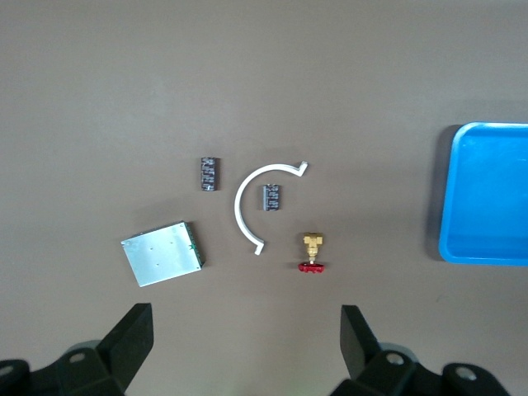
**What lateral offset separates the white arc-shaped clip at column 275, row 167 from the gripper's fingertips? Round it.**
right: 3 cm

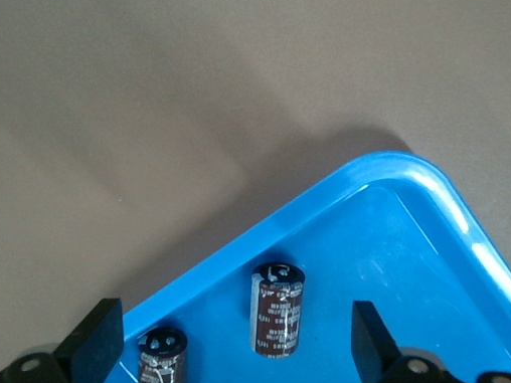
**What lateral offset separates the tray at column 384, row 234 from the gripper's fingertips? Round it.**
right: 8 cm

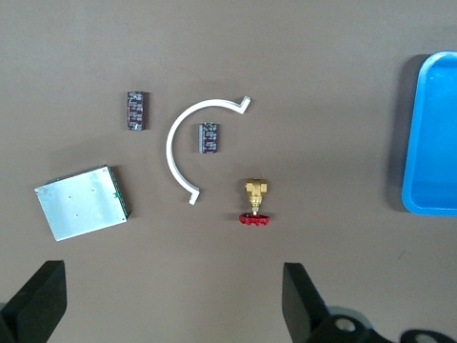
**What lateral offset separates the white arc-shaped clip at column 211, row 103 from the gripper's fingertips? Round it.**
right: 3 cm

